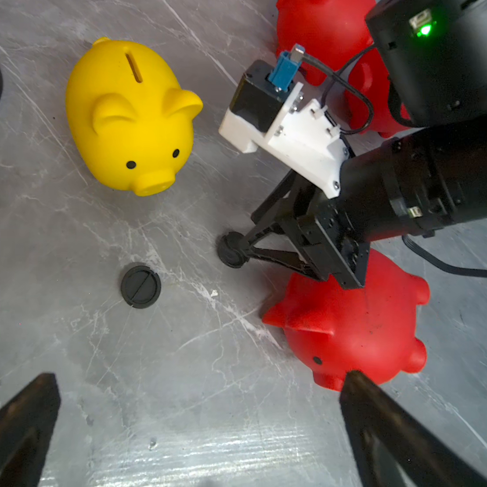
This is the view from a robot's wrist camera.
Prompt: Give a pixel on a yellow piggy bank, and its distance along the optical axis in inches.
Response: x=131, y=117, 8 inches

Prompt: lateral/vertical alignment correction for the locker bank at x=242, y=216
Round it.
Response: I don't see the locker bank anywhere in the frame.

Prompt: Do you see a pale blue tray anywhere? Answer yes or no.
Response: No.

